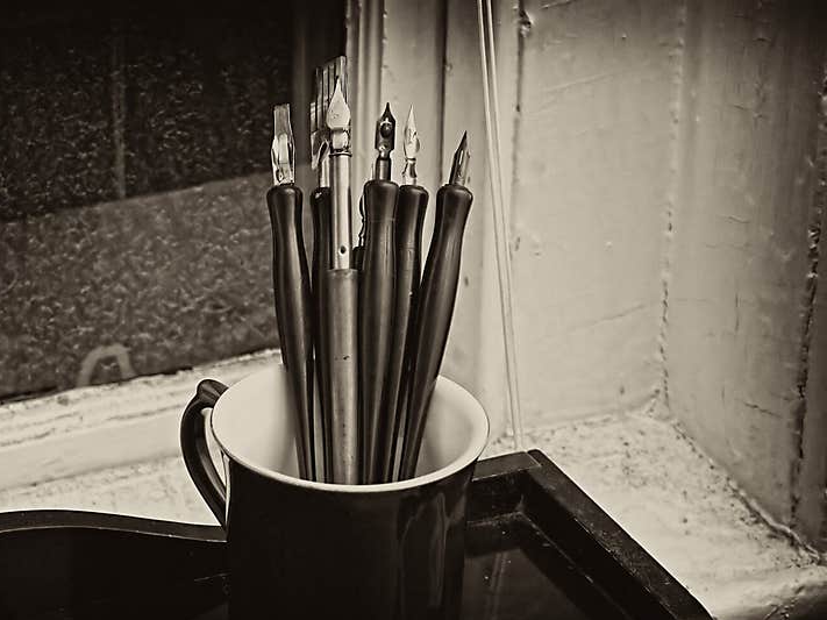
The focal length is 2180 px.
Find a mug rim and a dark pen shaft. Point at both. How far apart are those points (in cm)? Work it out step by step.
Mug rim: at (376, 487), depth ~ 65.3 cm
Dark pen shaft: at (377, 321), depth ~ 67.2 cm
Difference across the image ~ 5.0 cm
Depth difference = 67.2 - 65.3 = 1.9 cm
Straight-line distance = sqrt(difference across the image**2 + depth difference**2) = sqrt(5.0**2 + 1.9**2) = 5.3 cm
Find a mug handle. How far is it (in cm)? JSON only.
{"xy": [200, 448], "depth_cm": 72.4}
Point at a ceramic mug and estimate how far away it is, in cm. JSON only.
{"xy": [334, 539], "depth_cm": 66.1}
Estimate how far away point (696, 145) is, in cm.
87.8
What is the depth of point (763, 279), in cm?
84.8
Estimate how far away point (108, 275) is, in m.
0.891
